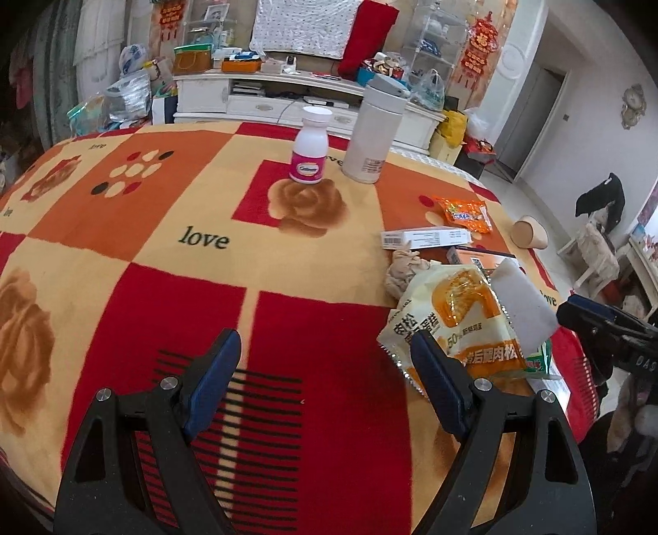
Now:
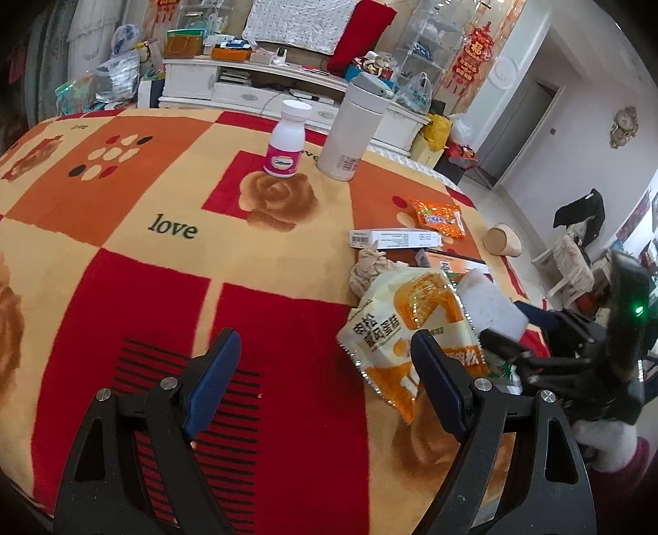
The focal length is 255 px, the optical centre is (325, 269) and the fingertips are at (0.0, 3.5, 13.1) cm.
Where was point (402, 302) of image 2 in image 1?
[440, 300]
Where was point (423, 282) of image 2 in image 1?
[459, 279]
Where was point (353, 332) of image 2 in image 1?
[394, 333]
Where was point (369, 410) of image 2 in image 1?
[411, 410]
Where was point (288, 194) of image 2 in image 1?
[316, 199]
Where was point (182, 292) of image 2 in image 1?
[217, 302]
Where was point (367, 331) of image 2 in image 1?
[407, 331]
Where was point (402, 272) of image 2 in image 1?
[437, 270]
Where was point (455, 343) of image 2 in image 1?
[493, 338]
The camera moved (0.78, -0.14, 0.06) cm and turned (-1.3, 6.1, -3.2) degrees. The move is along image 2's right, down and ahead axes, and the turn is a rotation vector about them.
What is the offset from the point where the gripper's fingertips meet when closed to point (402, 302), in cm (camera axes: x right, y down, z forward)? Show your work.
Same point in image 1: (440, 300)
Lens distortion: small
Without the rotation = (440, 300) rotated by (1.3, -6.1, 3.2) degrees = (407, 298)
Parallax in x = 407 - 402 = 5 px, too small to triangulate
Estimated depth ≈ 18.7 cm
Right of the camera ≈ 5.9 cm
Down from the camera ≈ 2.5 cm
Offset = (right, down, depth) - fingertips = (5.9, 2.5, 18.7) - (0.0, 3.5, 13.1) = (5.9, -1.0, 5.6) cm
Would closing now pinch that exact spot? no
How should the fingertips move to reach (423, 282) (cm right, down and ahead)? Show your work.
Same point in image 1: (459, 279)
Lens distortion: too large to triangulate
Estimated depth ≈ 19.1 cm
Right of the camera ≈ 7.8 cm
Down from the camera ≈ 1.1 cm
Offset = (right, down, depth) - fingertips = (7.8, 1.1, 19.1) - (0.0, 3.5, 13.1) = (7.8, -2.4, 6.0) cm
Would closing now pinch that exact spot? no
